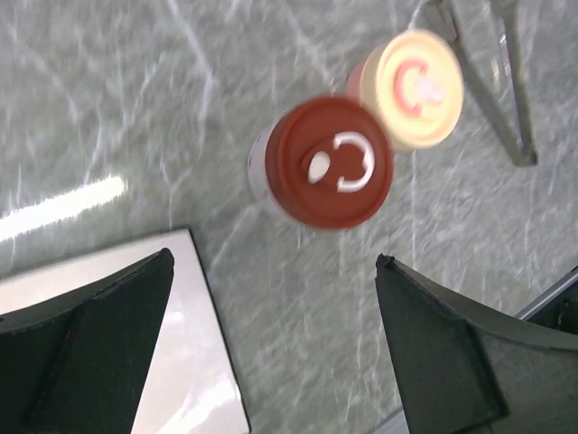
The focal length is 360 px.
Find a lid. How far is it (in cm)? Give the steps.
Position in the image: (328, 154)
Edges: (329, 97), (329, 228)
Apparent span = 228 - 97 = 131 px
Actual span ≈ 10.8 cm
Depth = focal length · actual span / apparent span = 360 · 10.8 / 131 = 29.7 cm
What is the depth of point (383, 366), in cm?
43.3
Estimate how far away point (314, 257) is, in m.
0.391
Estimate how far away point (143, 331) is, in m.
0.120
